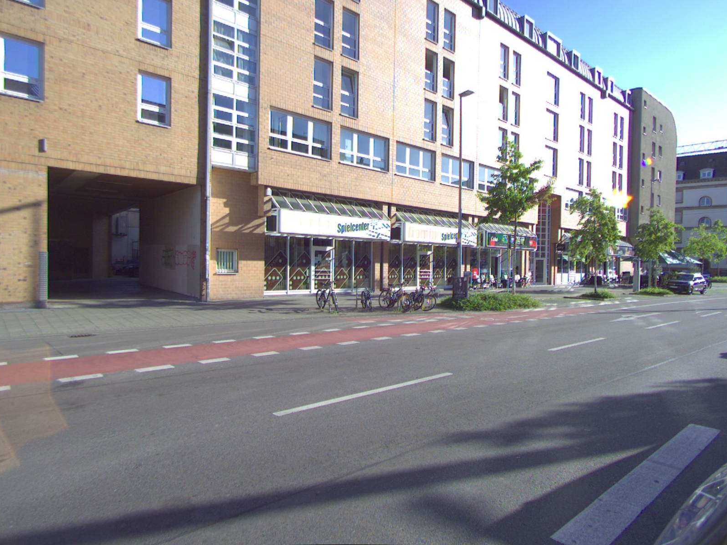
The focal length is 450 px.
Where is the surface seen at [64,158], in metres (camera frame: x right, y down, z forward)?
(-9.52, -3.51, 14.00)

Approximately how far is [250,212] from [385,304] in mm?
6872

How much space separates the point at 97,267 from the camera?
1149 inches

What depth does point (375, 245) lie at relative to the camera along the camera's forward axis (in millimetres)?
24257

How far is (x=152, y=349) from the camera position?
8.26 metres

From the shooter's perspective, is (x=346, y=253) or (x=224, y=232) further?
(x=346, y=253)

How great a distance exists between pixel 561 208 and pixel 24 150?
35.9 m

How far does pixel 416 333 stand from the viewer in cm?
1074

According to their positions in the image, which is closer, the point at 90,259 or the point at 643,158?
the point at 90,259

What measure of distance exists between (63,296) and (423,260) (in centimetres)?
1836

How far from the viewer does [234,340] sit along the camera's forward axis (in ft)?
31.1

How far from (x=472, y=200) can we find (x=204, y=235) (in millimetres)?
17752

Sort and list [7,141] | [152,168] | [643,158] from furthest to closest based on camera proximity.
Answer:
[643,158] → [152,168] → [7,141]

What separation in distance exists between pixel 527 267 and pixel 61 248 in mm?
31542

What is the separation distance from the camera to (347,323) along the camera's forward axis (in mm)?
12636

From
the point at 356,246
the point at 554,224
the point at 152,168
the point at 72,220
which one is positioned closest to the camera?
the point at 152,168

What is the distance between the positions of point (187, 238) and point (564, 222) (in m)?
30.6

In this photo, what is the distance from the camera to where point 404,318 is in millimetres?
14182

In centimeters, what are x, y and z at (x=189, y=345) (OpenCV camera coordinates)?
(-339, 138, 869)

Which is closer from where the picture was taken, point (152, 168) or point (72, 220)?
point (152, 168)

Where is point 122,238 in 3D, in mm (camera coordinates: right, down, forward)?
(-19429, -2662, 35717)

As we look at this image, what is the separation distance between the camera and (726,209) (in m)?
71.1

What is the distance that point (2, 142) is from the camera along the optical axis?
12.9m
